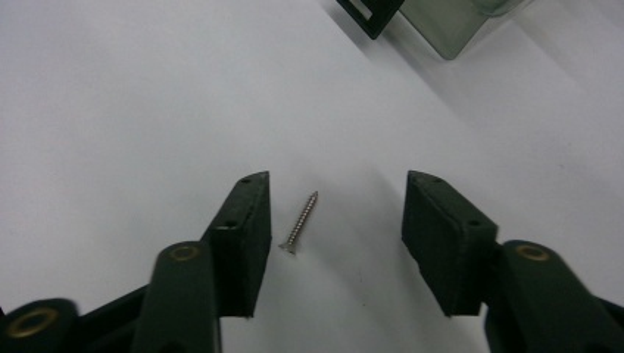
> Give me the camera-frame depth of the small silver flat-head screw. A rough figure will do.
The camera is 12 centimeters from the small silver flat-head screw.
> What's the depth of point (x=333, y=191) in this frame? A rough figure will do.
About 12 centimeters.
